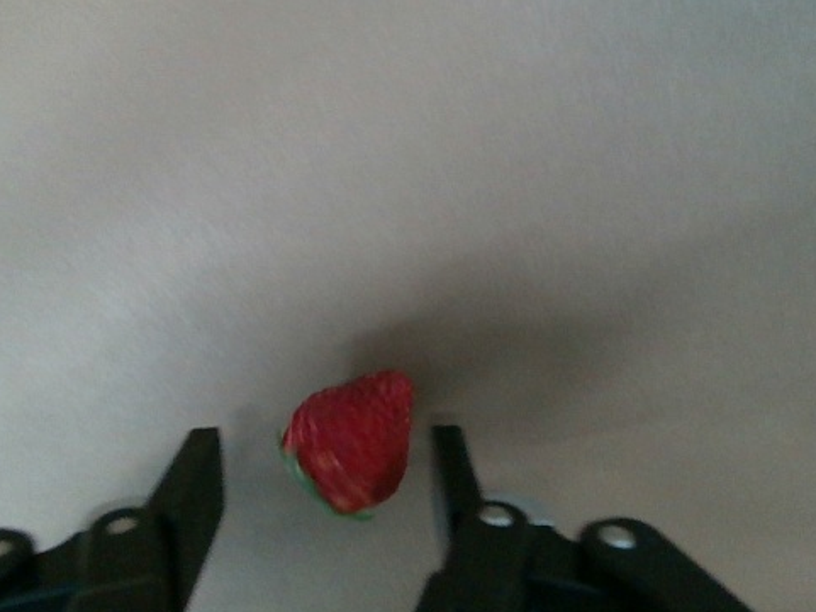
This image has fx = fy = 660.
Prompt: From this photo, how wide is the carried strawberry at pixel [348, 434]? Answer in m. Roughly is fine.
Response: 0.03m

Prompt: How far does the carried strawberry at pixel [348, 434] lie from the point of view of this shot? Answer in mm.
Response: 140mm

